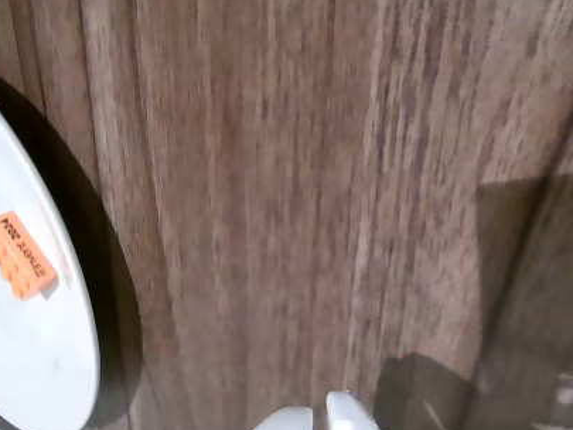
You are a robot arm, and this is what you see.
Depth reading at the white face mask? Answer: can't see any white face mask
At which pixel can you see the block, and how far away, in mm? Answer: 16,253, 221 millimeters
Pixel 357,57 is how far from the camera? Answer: 119 millimeters
